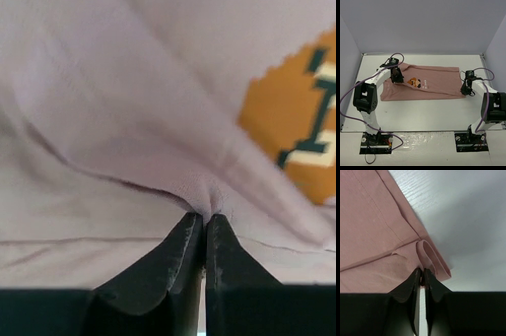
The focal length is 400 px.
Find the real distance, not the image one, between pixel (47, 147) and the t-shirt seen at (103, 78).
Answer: about 39 millimeters
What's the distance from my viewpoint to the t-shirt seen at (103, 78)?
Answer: about 171 millimeters
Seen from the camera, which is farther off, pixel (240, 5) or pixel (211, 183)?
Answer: pixel (211, 183)
